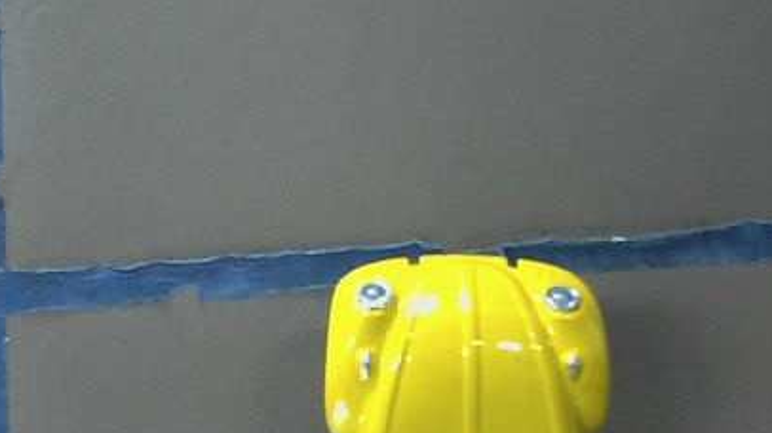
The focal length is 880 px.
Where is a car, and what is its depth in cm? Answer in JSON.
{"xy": [466, 359], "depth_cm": 14.5}
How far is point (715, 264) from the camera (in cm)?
19.8
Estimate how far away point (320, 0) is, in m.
0.206
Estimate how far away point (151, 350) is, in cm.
19.6
